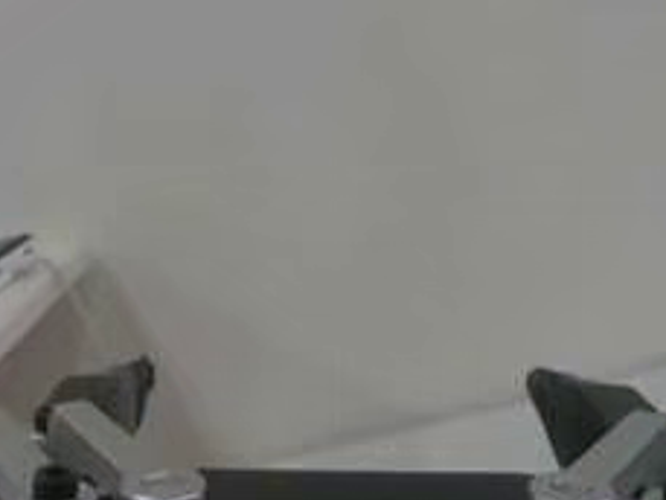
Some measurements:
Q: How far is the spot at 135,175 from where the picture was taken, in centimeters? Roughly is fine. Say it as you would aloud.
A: sixty-nine centimetres
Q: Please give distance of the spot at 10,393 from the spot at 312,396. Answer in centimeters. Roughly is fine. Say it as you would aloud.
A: twenty-four centimetres
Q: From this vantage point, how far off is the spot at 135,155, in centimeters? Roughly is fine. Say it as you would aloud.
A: sixty-nine centimetres
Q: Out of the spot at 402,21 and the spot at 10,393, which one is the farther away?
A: the spot at 10,393
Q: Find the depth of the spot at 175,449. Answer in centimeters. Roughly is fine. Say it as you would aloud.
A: seventy-six centimetres
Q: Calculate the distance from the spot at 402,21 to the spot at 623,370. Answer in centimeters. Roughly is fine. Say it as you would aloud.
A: twenty-nine centimetres
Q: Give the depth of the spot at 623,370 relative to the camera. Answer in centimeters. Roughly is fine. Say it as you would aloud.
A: seventy centimetres
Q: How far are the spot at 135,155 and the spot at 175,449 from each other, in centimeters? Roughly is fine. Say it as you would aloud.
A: twenty-three centimetres
